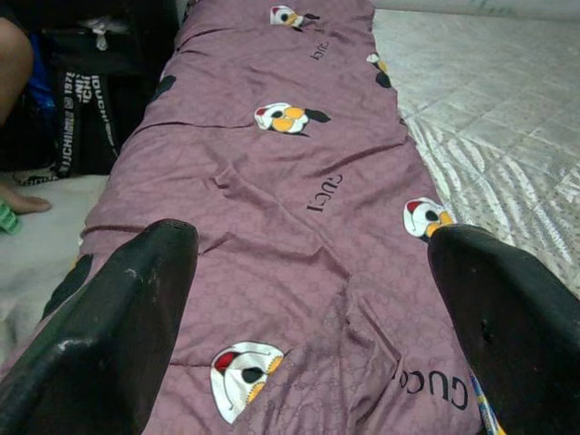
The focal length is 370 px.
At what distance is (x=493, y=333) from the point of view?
2.83 inches

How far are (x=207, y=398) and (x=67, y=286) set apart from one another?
226 millimetres

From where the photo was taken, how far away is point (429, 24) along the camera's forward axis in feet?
3.719

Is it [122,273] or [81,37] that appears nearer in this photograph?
[122,273]

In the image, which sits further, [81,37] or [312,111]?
[81,37]

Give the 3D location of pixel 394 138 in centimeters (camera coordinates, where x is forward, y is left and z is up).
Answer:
(63.4, -17.3, 13.8)

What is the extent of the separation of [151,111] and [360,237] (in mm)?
466

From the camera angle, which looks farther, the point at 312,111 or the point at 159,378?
the point at 312,111

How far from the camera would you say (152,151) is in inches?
23.10

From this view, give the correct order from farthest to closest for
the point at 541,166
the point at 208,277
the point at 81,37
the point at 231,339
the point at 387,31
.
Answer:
the point at 387,31, the point at 81,37, the point at 541,166, the point at 208,277, the point at 231,339

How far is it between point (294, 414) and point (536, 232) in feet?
1.467

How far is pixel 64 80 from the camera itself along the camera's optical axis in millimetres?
943

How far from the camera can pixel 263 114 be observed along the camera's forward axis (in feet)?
2.189

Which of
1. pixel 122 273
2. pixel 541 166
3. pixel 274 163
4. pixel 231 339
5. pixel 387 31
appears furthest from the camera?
pixel 387 31

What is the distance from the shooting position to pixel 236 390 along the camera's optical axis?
0.322 m

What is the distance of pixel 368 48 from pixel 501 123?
353 mm

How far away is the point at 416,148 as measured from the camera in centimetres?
61.7

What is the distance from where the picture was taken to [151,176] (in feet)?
1.776

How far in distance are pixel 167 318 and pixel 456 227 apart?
0.072 meters

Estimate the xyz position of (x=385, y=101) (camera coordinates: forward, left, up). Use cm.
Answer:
(72.1, -17.9, 22.8)

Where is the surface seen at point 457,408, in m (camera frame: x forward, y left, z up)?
(0.311, -0.137, -0.160)

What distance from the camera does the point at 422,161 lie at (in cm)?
59.4

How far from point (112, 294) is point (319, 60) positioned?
0.851 meters
